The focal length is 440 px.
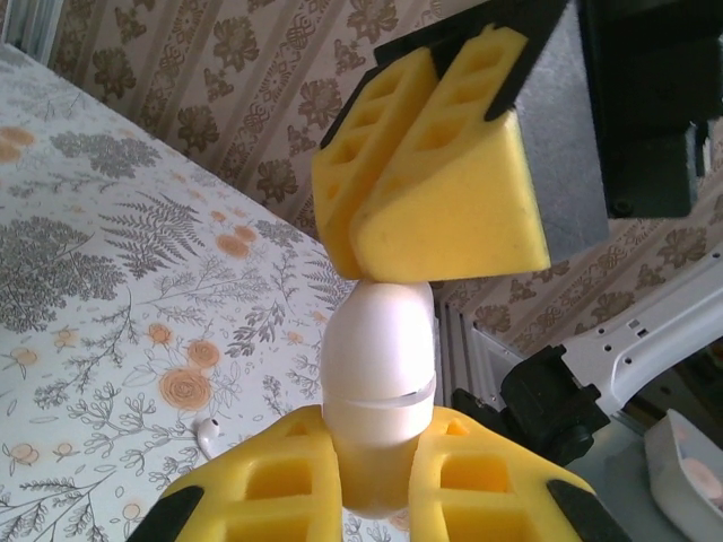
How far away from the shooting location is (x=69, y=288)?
1.136 ft

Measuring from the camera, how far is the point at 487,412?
0.531m

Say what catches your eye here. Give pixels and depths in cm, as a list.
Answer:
- charging case (379, 350): 7.9 cm

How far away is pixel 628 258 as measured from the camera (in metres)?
0.673

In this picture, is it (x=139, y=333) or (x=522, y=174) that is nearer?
(x=522, y=174)

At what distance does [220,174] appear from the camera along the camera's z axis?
692 mm

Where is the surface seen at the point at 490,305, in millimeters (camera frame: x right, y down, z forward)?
(210, 56, 735)

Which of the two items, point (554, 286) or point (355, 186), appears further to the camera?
point (554, 286)

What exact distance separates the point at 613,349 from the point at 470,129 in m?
0.363

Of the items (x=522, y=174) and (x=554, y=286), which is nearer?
(x=522, y=174)

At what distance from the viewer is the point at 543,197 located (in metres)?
0.088

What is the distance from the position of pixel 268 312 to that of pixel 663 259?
1.956ft

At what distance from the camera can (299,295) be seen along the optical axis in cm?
52.2

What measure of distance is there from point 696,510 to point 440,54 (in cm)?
70.7

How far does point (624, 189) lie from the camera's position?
12.6 centimetres

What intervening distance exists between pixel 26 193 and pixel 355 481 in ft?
1.487

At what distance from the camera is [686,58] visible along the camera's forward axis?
0.105 metres

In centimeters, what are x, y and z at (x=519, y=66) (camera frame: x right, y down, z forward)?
(3.0, -4.0, 8.6)
